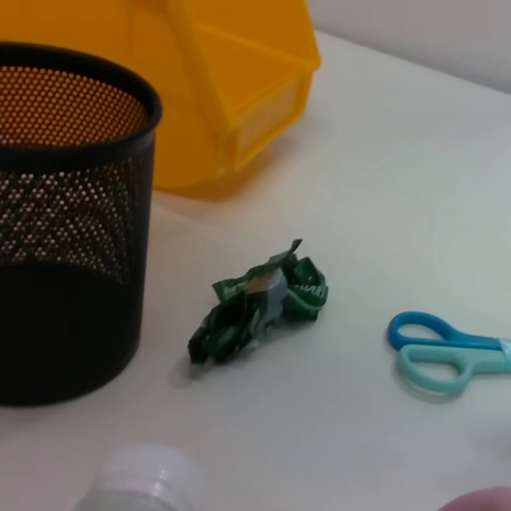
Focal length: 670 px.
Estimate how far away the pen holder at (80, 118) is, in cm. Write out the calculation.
True size ≈ 12.6 cm
Edges: (80, 54), (80, 393)
Size in the image = 393 - 54 = 339 px
Distance = focal length × true size / size in the image = 670 × 12.6 / 339 = 24.9 cm
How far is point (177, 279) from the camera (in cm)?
32.4
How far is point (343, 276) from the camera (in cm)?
35.9
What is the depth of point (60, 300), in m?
0.226
